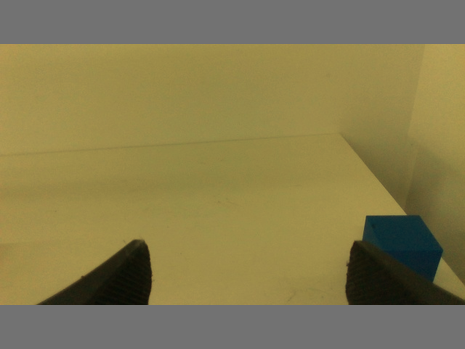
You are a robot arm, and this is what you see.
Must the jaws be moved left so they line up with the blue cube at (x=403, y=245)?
no
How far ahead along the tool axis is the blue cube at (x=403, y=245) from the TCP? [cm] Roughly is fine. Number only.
14
